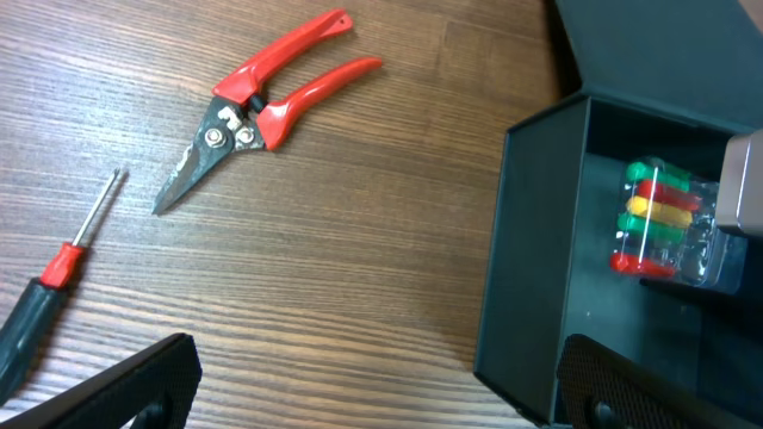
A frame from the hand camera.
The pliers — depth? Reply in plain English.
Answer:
I'd say 238 millimetres.
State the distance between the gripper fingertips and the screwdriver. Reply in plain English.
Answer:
I'd put it at 216 millimetres.
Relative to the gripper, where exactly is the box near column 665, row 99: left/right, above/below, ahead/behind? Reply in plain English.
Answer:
It's 165 millimetres to the right, 35 millimetres up and 159 millimetres forward.
